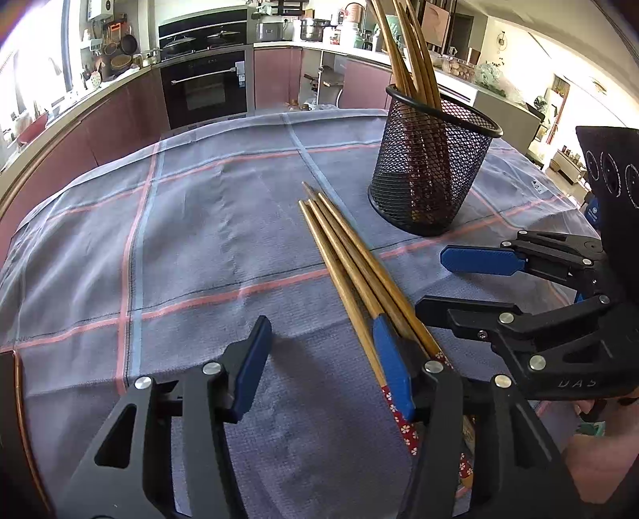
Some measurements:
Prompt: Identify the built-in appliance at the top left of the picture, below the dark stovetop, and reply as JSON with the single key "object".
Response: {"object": "oven"}

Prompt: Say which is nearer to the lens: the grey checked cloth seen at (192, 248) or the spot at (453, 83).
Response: Pretty sure it's the grey checked cloth seen at (192, 248).

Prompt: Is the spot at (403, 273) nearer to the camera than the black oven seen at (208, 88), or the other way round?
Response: Closer: the spot at (403, 273)

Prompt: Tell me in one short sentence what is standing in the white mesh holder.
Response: The mesh holder is black, not white, and it has wooden chopsticks standing in it.

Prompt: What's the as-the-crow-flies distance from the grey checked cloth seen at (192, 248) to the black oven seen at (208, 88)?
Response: Roughly 2.272 m.

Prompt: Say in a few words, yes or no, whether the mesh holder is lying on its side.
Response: No, it's upright.

